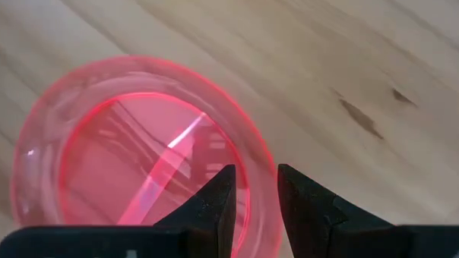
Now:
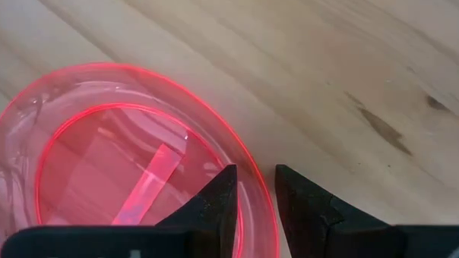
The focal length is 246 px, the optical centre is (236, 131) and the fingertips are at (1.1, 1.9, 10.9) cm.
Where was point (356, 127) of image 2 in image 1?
[338, 116]
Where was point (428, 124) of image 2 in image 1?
[396, 114]
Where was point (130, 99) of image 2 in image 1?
[147, 86]
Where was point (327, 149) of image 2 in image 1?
[315, 134]
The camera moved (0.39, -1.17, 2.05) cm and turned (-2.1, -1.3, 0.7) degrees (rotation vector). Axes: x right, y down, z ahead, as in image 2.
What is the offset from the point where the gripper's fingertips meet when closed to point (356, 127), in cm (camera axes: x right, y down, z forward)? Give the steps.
In image 1: (338, 116)
Lens distortion: small
With the camera's turn undone = (338, 116) rotated by (2.1, 1.3, -0.7) degrees = (345, 105)
Parallax in y = 105 − 127 = -22 px
Pixels from centre = 105 − 131 = -26 px
Depth = (focal length × move down − pixels from centre × move ahead) ÷ parallax = (246 × (-1.17) − (-26) × 2.05) ÷ (-22) = (-287.82 − (-53.3)) ÷ (-22) = -234.52 ÷ (-22) = 10.7 cm
Right of the camera = (x − centre x) × depth ÷ focal length = (356 − 236) × 10.7 ÷ 246 = 5.2 cm
Down from the camera = (y − centre y) × depth ÷ focal length = (127 − 131) × 10.7 ÷ 246 = -0.2 cm
From the fingertips = (right, down, depth) − fingertips = (5.2, -0.2, 10.7) − (1.1, 1.9, 10.9) = (4.1, -2.1, -0.2) cm
Would the fingertips close on that exact spot? no
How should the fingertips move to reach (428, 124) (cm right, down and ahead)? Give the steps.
In image 1: (396, 114)
Lens distortion: small
With the camera's turn undone = (396, 114) rotated by (2.1, 1.3, -0.7) degrees = (404, 103)
Parallax in x = 404 − 428 = -24 px
Pixels from centre = 404 − 236 = 168 px
Depth = (focal length × move right − pixels from centre × move ahead) ÷ parallax = (246 × 0.39 − 168 × 2.05) ÷ (-24) = (95.94 − 344.4) ÷ (-24) = -248.46 ÷ (-24) = 10.4 cm
Right of the camera ≈ 8.3 cm
Down from the camera ≈ -0.3 cm
From the fingertips = (right, down, depth) − fingertips = (8.3, -0.3, 10.4) − (1.1, 1.9, 10.9) = (7.2, -2.2, -0.5) cm
Would the fingertips close on that exact spot? no
